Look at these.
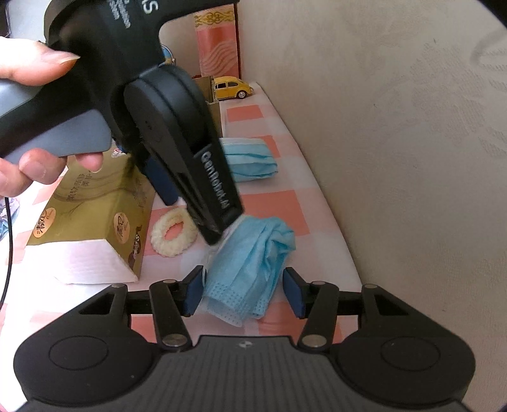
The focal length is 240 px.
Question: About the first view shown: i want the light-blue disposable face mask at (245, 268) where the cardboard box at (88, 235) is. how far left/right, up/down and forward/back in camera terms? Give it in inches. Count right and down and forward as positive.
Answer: (-4.2, -0.6, +0.3)

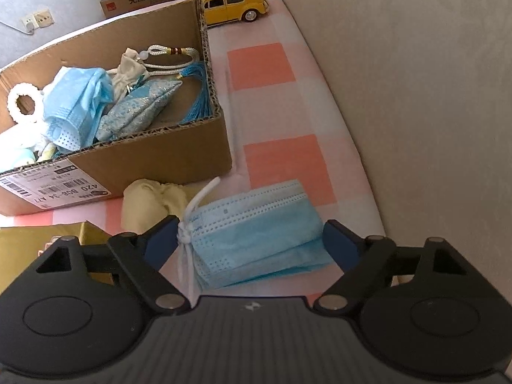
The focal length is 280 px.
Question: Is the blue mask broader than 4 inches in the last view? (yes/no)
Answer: No

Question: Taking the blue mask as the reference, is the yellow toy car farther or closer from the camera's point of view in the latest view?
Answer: farther

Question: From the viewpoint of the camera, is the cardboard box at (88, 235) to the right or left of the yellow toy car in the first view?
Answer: left

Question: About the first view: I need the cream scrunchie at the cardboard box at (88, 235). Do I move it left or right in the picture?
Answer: left

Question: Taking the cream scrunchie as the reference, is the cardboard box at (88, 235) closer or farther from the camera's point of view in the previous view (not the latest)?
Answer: closer

